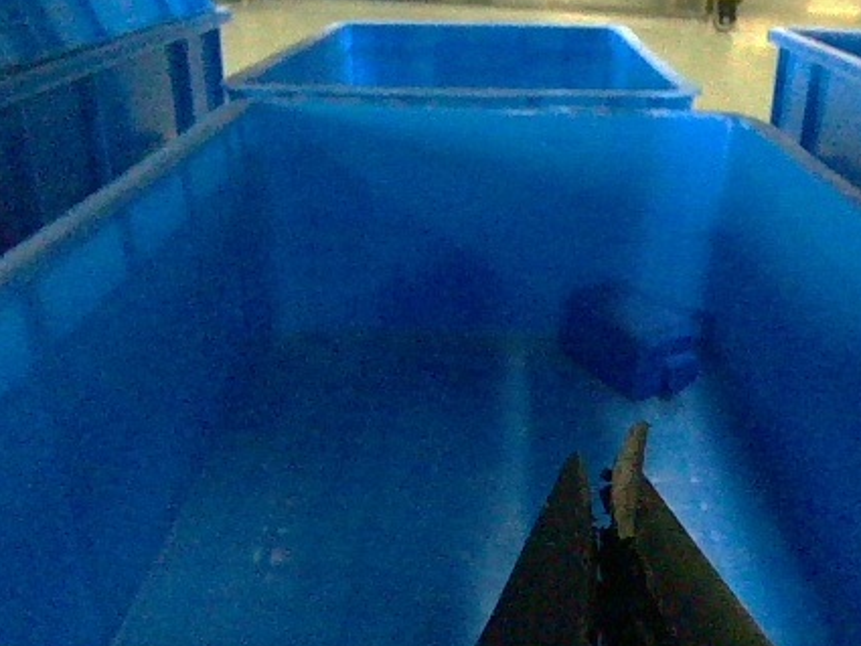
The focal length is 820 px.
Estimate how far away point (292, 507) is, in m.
0.401
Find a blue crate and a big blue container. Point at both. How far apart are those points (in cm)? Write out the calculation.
Blue crate: pixel (499, 65), depth ≈ 91.3 cm
Big blue container: pixel (219, 454), depth ≈ 43.0 cm
Gap across the image ≈ 36.9 cm
Depth gap = 91.3 − 43.0 = 48.3 cm
Distance = √(gap across the image² + depth gap²) = √(36.9² + 48.3²) = 60.8 cm
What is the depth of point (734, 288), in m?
0.487
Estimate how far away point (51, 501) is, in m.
0.263
